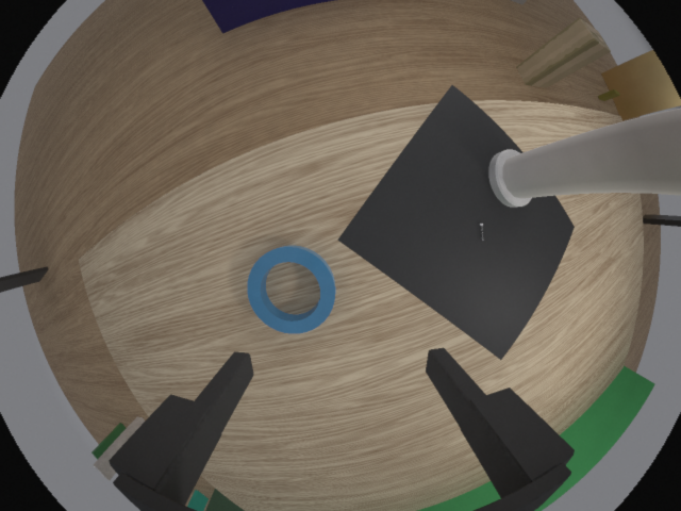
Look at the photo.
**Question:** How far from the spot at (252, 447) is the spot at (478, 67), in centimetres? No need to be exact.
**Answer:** It comes to 173 cm.

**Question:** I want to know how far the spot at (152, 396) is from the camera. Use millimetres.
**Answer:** Its depth is about 328 mm.

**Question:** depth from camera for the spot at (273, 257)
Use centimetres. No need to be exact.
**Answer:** I'd say 27 cm.

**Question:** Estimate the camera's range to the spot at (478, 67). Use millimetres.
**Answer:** 799 mm from the camera.

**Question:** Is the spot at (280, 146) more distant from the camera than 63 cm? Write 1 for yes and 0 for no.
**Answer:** 0

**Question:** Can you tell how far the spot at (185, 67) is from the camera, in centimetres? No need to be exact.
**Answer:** 77 cm, roughly.

